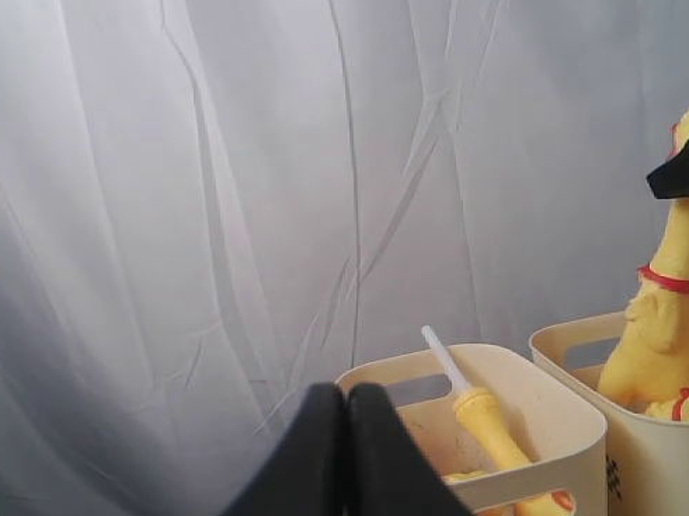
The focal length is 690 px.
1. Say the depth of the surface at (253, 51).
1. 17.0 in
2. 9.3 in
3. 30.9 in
3.
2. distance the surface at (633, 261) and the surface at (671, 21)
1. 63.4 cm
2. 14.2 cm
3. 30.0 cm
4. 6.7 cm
3.
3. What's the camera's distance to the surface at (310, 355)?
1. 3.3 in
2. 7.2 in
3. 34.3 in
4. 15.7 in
3.
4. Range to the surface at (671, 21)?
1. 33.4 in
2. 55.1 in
1.
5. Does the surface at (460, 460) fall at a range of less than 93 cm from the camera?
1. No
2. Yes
2.
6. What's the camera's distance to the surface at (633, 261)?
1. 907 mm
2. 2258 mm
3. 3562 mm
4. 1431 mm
1.
